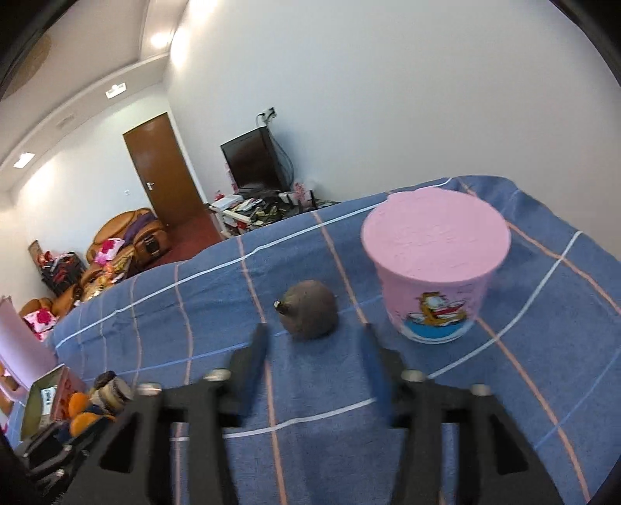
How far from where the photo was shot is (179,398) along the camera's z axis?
6.4 centimetres

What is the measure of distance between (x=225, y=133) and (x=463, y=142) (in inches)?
82.03

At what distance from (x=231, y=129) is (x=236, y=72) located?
593 millimetres

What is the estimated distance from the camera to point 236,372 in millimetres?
80

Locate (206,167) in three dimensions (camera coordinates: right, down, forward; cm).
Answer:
(-149.5, -141.5, 291.6)

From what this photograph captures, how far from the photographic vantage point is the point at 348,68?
0.745m

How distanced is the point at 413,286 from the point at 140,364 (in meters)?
0.306

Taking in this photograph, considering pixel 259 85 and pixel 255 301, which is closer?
pixel 255 301

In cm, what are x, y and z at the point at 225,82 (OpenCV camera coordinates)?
(-71.8, -152.2, 143.1)

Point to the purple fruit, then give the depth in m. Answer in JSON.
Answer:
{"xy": [309, 315], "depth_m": 0.180}

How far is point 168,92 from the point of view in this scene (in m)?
2.633

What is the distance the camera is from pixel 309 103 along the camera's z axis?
103.3cm

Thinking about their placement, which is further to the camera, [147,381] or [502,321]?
[147,381]

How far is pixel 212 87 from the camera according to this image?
5.307 feet

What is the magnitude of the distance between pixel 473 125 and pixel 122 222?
161.23 inches

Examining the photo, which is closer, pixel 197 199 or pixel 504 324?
pixel 504 324

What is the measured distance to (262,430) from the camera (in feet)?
0.452

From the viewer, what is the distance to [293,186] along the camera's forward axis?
4.730ft

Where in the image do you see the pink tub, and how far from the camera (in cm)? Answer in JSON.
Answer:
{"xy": [435, 264], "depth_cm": 11.8}
